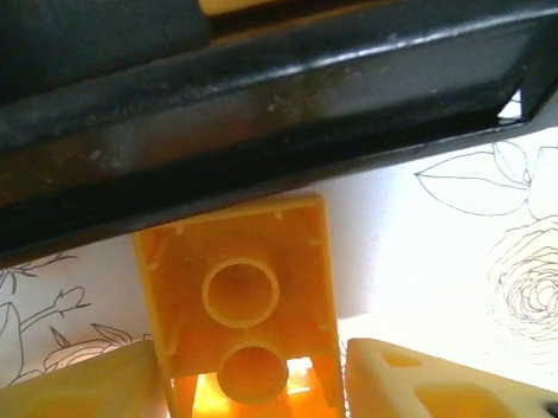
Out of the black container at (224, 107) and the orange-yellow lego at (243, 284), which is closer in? The black container is in front.
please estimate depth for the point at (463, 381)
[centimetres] Roughly 7.4 cm.
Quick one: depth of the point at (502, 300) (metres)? I'd estimate 0.110 m.
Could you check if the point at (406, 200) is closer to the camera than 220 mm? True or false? True.
